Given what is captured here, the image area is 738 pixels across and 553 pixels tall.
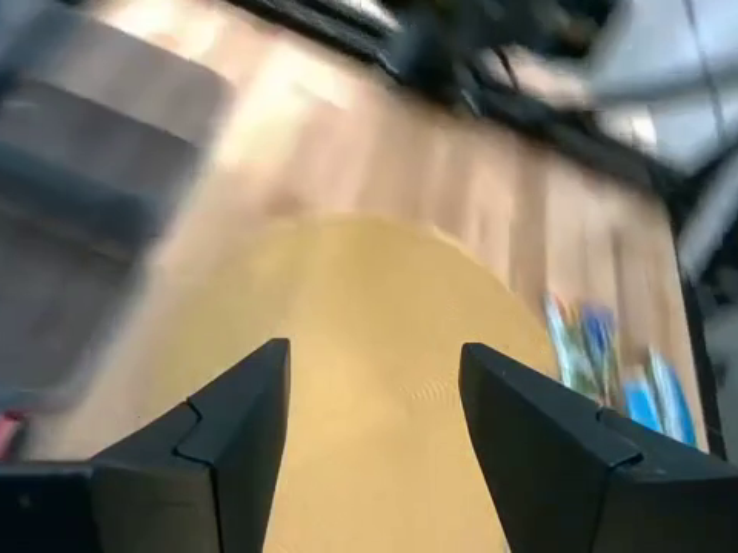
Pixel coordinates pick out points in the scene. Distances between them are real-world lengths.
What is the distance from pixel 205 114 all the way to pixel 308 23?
194 millimetres

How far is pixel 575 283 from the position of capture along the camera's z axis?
1.798ft

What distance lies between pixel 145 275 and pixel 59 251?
0.210 feet

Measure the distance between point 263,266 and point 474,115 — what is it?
1.189 ft

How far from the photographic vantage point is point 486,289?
49.7cm

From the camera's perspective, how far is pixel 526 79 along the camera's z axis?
70.0 centimetres

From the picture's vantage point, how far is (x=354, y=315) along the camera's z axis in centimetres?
42.9

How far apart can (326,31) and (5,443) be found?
51.9 cm

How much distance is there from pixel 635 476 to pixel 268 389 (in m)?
0.054

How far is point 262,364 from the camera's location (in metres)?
0.091

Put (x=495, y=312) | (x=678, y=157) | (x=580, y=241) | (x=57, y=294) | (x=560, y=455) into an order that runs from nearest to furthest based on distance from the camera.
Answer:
(x=560, y=455) < (x=57, y=294) < (x=495, y=312) < (x=580, y=241) < (x=678, y=157)

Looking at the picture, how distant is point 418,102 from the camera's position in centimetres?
60.6

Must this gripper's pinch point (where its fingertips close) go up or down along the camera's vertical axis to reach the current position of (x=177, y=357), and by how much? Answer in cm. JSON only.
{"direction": "down", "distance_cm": 3.9}

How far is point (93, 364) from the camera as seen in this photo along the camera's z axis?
33.1cm

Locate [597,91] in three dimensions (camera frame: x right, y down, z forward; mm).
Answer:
(292, -238, 655)

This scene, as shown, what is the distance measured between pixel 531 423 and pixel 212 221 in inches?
15.23

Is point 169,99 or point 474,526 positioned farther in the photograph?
point 169,99

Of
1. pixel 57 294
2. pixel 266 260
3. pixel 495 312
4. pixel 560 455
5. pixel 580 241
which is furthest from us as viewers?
pixel 580 241

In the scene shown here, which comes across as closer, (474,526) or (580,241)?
(474,526)

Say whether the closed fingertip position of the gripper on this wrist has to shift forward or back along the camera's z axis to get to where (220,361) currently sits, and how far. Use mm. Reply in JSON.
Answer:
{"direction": "forward", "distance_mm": 255}

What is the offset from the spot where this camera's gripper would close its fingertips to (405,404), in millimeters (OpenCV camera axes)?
(25, 85, 297)

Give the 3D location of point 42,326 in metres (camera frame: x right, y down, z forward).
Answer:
(-0.227, 0.035, 0.330)

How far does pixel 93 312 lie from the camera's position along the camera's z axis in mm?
347

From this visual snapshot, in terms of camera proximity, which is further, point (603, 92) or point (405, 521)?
point (603, 92)

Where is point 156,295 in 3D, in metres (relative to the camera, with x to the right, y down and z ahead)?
(-0.163, 0.015, 0.372)

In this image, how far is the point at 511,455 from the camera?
0.274ft

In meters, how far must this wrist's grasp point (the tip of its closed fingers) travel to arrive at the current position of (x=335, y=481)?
0.279
